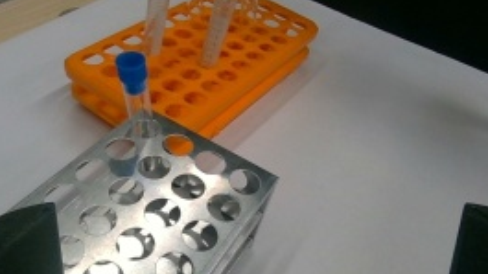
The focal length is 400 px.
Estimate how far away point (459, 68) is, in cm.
50.2
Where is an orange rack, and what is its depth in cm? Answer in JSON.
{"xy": [201, 96], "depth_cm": 32.1}
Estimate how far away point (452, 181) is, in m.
0.373
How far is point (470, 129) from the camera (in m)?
0.428
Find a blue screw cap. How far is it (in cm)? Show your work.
Position in the image: (131, 61)
Opposite edges: (131, 52), (131, 92)
Span in the image = 92 - 52 = 40 px
True span ≈ 2.1 cm
Distance from the camera = focal length * true span / span in the image = 400 * 2.1 / 40 = 21.0 cm
